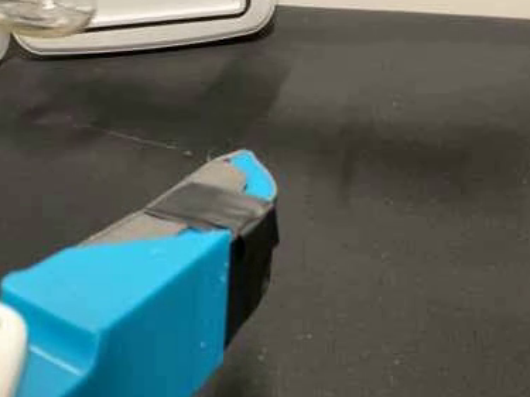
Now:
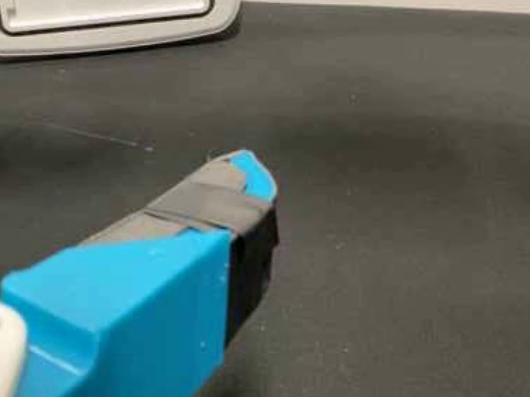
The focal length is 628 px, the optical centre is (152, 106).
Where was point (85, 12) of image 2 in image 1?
[122, 12]
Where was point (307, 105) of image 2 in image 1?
[342, 107]
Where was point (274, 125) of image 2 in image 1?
[310, 126]
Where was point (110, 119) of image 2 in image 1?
[149, 118]
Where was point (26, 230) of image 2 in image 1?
[71, 225]
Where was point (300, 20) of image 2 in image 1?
[334, 21]
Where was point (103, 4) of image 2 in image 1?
[140, 5]
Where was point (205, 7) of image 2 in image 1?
[241, 8]
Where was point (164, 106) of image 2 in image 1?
[201, 106]
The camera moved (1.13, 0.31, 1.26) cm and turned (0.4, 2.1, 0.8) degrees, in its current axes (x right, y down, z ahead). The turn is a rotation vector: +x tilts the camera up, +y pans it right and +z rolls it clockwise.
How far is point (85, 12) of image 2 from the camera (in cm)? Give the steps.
In image 1: (122, 12)
Lens distortion: small
With the camera's turn undone = (122, 12) rotated by (-0.4, -2.1, -0.8) degrees = (98, 17)
Shift in x = 98 - 85 = 13 px
Pixels from centre = 98 - 152 = -54 px
Depth = (focal length * move right - pixels from centre * move ahead) / shift = (628 * 1.13 - (-54) * 1.26) / 13 = (709.64 - (-68.04)) / 13 = 777.68 / 13 = 59.8 cm
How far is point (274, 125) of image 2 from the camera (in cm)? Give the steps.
In image 1: (310, 126)
Lens distortion: small
With the camera's turn undone = (310, 126) rotated by (-0.4, -2.1, -0.8) degrees = (286, 128)
Shift in x = 286 - 274 = 12 px
Pixels from centre = 286 - 152 = 134 px
Depth = (focal length * move right - pixels from centre * move ahead) / shift = (628 * 1.13 - 134 * 1.26) / 12 = (709.64 - 168.84) / 12 = 540.8 / 12 = 45.1 cm
